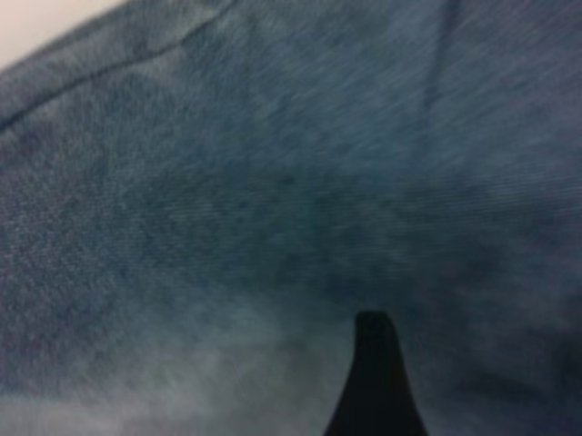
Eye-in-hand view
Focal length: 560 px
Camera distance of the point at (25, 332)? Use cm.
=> 14.7 cm
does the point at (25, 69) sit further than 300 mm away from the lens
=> Nope
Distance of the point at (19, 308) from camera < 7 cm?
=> Nope
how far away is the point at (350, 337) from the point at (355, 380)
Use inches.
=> 2.0 in
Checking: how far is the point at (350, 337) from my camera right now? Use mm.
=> 147 mm
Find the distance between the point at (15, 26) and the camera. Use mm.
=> 155 mm
